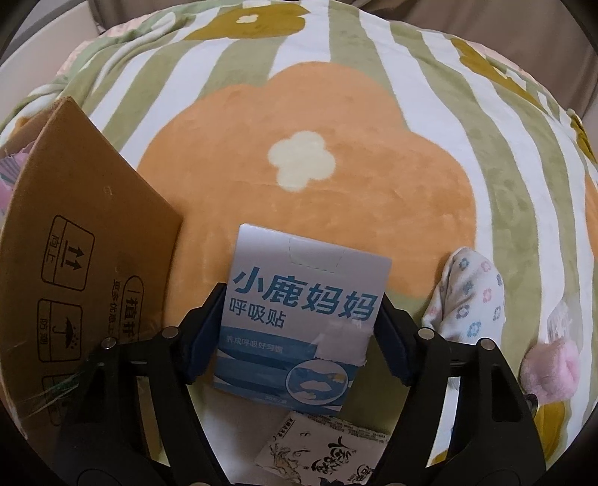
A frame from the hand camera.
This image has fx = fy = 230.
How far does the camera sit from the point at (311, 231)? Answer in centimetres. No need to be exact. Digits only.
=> 13
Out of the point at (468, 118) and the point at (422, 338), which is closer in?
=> point at (422, 338)
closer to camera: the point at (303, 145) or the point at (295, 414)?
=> point at (295, 414)
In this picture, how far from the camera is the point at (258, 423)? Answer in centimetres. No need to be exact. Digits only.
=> 9
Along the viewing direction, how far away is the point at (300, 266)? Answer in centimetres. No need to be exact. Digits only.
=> 9
